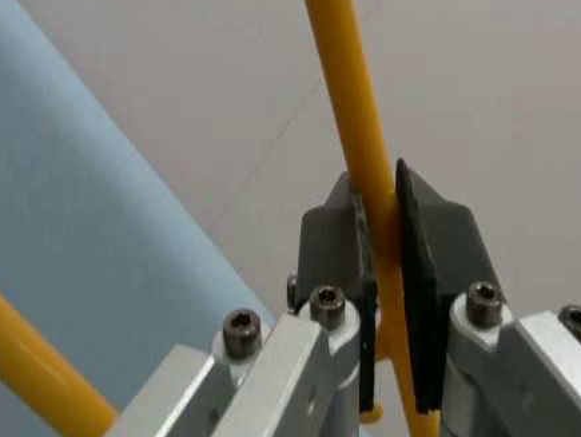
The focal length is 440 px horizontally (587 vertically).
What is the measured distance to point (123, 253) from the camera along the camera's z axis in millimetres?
520

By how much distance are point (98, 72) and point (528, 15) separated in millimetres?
627

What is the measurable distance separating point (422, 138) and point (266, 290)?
0.273 metres

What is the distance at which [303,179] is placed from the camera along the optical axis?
63.6 centimetres

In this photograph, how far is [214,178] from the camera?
65.0cm

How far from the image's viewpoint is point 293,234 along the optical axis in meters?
0.633

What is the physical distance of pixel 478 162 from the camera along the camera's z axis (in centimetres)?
57.6

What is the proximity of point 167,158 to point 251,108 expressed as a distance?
0.440ft

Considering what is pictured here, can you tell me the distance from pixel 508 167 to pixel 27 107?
0.611 m

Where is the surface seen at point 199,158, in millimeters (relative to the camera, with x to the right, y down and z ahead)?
(-130, -66, 651)

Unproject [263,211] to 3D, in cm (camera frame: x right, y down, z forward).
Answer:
(-3.6, -0.8, 63.9)

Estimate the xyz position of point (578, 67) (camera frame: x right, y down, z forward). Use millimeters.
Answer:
(412, -162, 571)

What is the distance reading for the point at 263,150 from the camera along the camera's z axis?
643mm

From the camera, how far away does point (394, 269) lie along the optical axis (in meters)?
0.125

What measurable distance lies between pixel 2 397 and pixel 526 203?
64.7cm

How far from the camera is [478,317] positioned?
0.083 metres

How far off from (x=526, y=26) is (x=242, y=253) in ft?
1.564

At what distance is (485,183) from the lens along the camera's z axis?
0.573 meters
